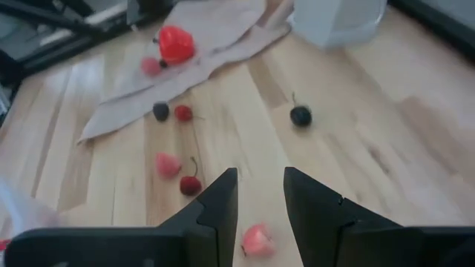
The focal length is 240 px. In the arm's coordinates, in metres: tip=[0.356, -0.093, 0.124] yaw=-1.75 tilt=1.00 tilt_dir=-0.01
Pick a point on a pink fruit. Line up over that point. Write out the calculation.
Pink fruit: at (257, 244)
Going straight down, the gripper lands at: (289, 241)
Offset right in the picture ~ -0.028 m
Offset up in the picture ~ -0.003 m
Picture right, in the arm's axes = (cos(yaw), sin(yaw)) = (cos(-1.75), sin(-1.75)) = (-0.178, -0.984)
Picture up, in the arm's axes = (-sin(yaw), cos(yaw)) = (0.984, -0.178)
Move = offset right * picture right + offset up * picture up = -0.028 * (-0.178, -0.984) + (-0.003) * (0.984, -0.178) = (0.002, 0.028) m
New position = tip + move = (0.356, -0.093) + (0.002, 0.028) = (0.358, -0.065) m
Distance to move = sqrt(0.002**2 + 0.028**2) = 0.028 m
Already lined up (within 0.02 m)? 0.028 >= 0.02, so no
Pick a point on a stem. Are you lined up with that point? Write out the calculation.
Stem: at (194, 159)
Going straight down, the gripper lands at: (289, 241)
Offset right in the picture ~ -0.106 m
Offset up in the picture ~ 0.101 m
Picture right, in the arm's axes = (cos(yaw), sin(yaw)) = (cos(-1.75), sin(-1.75)) = (-0.178, -0.984)
Picture up, in the arm's axes = (-sin(yaw), cos(yaw)) = (0.984, -0.178)
Move = offset right * picture right + offset up * picture up = -0.106 * (-0.178, -0.984) + 0.101 * (0.984, -0.178) = (0.118, 0.086) m
New position = tip + move = (0.356, -0.093) + (0.118, 0.086) = (0.474, -0.007) m
Distance to move = sqrt(0.118**2 + 0.086**2) = 0.146 m
Lined up (within 0.02 m)? 0.146 >= 0.02, so no
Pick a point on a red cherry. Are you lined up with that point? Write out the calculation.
Red cherry: at (183, 112)
Going straight down, the gripper lands at: (289, 241)
Offset right in the picture ~ -0.122 m
Offset up in the picture ~ 0.169 m
Picture right, in the arm's axes = (cos(yaw), sin(yaw)) = (cos(-1.75), sin(-1.75)) = (-0.178, -0.984)
Picture up, in the arm's axes = (-sin(yaw), cos(yaw)) = (0.984, -0.178)
Move = offset right * picture right + offset up * picture up = -0.122 * (-0.178, -0.984) + 0.169 * (0.984, -0.178) = (0.188, 0.090) m
New position = tip + move = (0.356, -0.093) + (0.188, 0.090) = (0.544, -0.003) m
Distance to move = sqrt(0.188**2 + 0.090**2) = 0.208 m
Lined up (within 0.02 m)? 0.208 >= 0.02, so no
